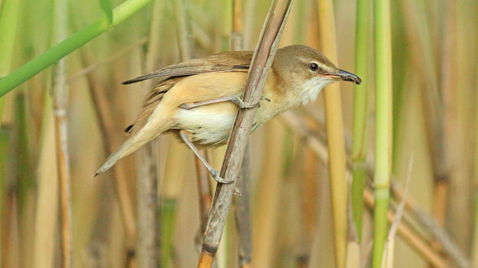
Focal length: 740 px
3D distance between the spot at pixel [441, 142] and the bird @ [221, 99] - 0.193m
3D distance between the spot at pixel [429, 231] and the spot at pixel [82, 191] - 0.287m
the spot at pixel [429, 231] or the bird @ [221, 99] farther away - the spot at pixel [429, 231]
